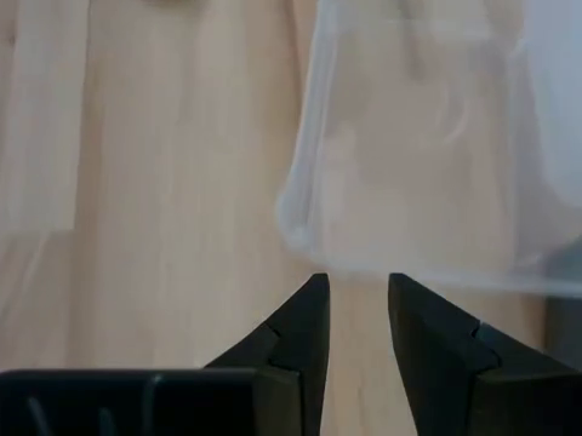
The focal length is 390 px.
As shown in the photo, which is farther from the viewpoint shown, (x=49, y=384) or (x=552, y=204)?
(x=552, y=204)

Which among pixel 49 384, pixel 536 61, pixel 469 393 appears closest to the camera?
pixel 49 384

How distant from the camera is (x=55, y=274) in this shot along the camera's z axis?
0.230 metres

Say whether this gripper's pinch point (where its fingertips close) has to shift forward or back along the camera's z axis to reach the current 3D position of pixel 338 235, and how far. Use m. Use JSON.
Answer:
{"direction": "forward", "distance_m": 0.118}

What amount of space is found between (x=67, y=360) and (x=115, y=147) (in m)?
0.123

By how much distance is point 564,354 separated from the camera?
19.8cm

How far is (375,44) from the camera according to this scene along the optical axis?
10.19 inches

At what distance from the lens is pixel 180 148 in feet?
0.809

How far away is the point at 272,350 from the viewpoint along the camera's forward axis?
6.4cm

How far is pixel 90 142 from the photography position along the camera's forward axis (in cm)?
25.1

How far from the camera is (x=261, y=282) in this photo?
0.222m

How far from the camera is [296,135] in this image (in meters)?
0.244

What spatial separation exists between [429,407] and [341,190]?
0.166 meters

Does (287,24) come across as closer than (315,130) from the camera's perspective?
No

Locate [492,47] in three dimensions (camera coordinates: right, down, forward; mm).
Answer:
(136, -115, 253)

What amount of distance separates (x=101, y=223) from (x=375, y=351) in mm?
171

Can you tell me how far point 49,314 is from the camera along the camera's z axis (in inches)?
8.83

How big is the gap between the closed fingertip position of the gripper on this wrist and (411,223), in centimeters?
12.9

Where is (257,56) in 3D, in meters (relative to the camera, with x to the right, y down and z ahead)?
(-0.021, -0.106, 0.261)

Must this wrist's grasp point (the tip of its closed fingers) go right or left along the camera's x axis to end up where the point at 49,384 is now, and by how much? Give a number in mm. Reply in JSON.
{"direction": "left", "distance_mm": 42}

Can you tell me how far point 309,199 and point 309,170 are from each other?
1.8 centimetres

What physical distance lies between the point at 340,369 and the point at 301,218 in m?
0.086

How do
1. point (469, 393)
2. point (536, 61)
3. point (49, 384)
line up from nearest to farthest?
point (49, 384) → point (469, 393) → point (536, 61)

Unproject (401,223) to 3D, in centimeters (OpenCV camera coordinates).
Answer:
(6.5, 0.3, 22.5)

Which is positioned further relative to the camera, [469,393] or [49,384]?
[469,393]

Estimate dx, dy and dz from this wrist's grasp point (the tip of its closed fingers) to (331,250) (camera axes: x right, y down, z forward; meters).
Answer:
(0.003, -0.001, 0.116)

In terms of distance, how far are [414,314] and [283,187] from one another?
16.1cm
